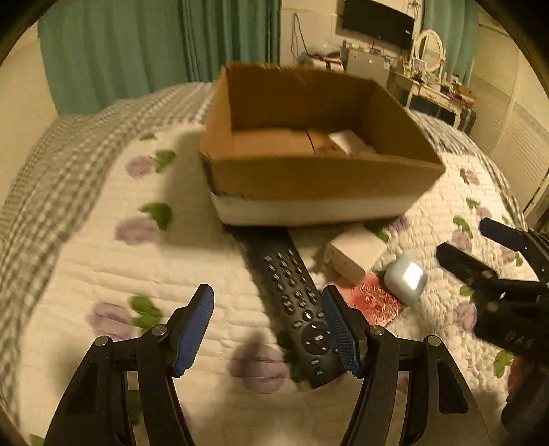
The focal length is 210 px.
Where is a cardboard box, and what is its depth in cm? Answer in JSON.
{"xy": [275, 167], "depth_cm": 13.5}
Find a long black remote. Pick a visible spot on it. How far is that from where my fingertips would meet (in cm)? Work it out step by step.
Where the fingertips would meet: at (266, 289), depth ~ 13.1 cm
Long black remote: at (273, 256), depth ~ 18.6 cm
Ahead = object depth - fingertip depth = 18.6 - 13.1 = 5.5 cm
Right of the fingertips ~ 0.6 cm
Down from the fingertips ~ -1.6 cm
Total distance = sqrt(ahead**2 + right**2 + down**2) = sqrt(5.5**2 + 0.6**2 + (-1.6)**2) = 5.8 cm
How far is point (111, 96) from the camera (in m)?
0.733
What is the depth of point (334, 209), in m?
0.182
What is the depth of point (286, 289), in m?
0.172
